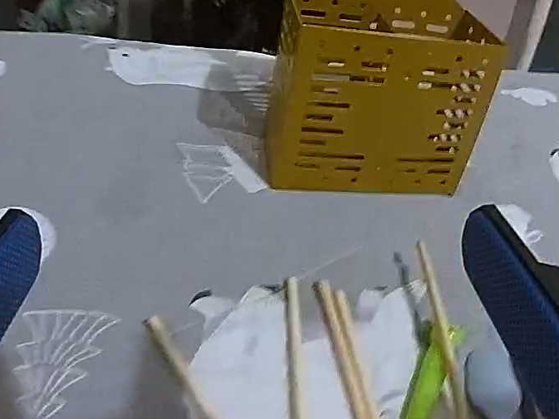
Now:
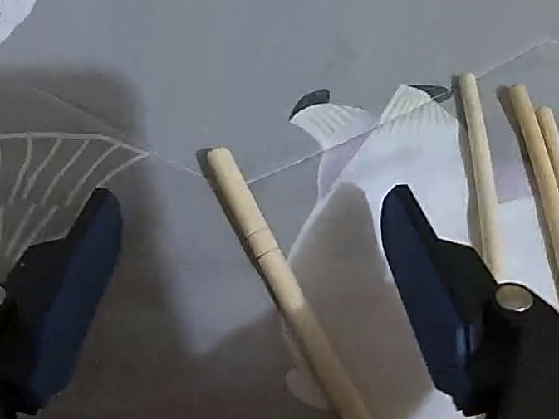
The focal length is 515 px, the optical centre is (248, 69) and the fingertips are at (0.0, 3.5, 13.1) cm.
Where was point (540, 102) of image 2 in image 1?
[338, 288]
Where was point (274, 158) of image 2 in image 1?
[183, 322]
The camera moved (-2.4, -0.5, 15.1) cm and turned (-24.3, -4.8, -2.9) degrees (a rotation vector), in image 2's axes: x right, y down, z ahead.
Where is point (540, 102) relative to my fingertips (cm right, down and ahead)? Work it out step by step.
Match in image 1: (338, 288)
Lens distortion: too large to triangulate
Estimated depth ≈ 15.9 cm
Right of the camera ≈ 10.2 cm
Down from the camera ≈ 1.1 cm
From the fingertips = (right, down, depth) - fingertips = (10.2, 1.1, 15.9) - (0.0, 3.5, 13.1) = (10.2, -2.4, 2.8) cm
Between the fingers? no
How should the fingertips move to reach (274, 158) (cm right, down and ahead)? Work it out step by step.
Match in image 1: (183, 322)
Lens distortion: too large to triangulate
Estimated depth ≈ 13.7 cm
Right of the camera = (x - centre x) · depth / focal length = (274 - 248) · 13.7 / 515 = 0.7 cm
Down from the camera = (y - centre y) · depth / focal length = (158 - 69) · 13.7 / 515 = 2.4 cm
From the fingertips = (right, down, depth) - fingertips = (0.7, 2.4, 13.7) - (0.0, 3.5, 13.1) = (0.7, -1.1, 0.6) cm
Between the fingers? maybe
